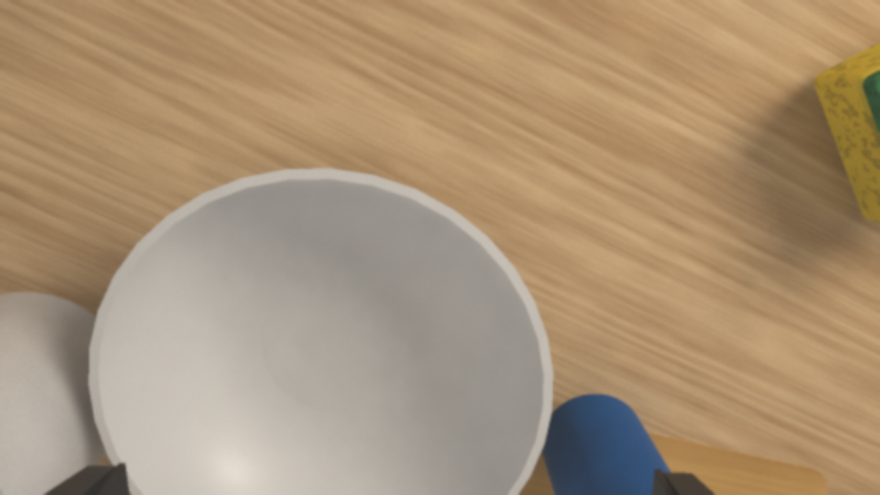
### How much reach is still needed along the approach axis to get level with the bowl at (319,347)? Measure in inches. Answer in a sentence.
In the pointing direction, the distance still to close between the jaws and the bowl at (319,347) is 5.1 inches.

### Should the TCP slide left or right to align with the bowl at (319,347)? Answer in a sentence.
Compared with the jaws, the bowl at (319,347) is off to the left.

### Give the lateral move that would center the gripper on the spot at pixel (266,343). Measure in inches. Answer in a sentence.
With respect to the gripper tips, the lateral displacement of the spot at pixel (266,343) is 2.3 inches to the left.

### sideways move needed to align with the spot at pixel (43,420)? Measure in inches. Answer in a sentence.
The side-to-side move that centers the gripper on the spot at pixel (43,420) is 4.3 inches to the left.

